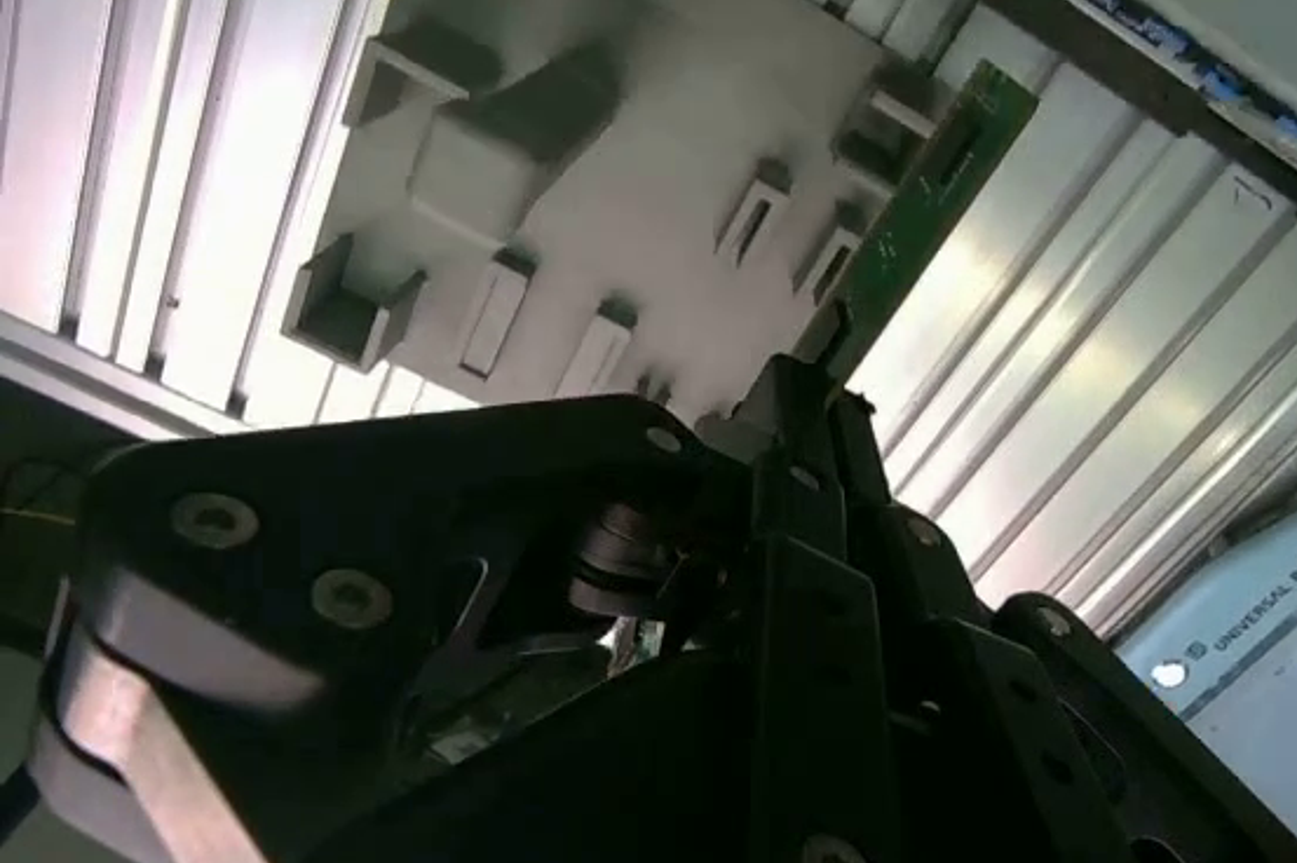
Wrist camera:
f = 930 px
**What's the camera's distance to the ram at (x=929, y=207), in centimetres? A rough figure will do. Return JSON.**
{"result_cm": 16}

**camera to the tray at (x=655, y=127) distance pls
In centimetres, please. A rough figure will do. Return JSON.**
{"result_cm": 36}

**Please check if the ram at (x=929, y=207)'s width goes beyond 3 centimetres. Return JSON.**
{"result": false}

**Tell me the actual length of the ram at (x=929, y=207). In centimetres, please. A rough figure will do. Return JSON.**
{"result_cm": 6}

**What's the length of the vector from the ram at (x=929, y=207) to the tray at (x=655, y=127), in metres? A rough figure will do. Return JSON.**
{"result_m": 0.22}

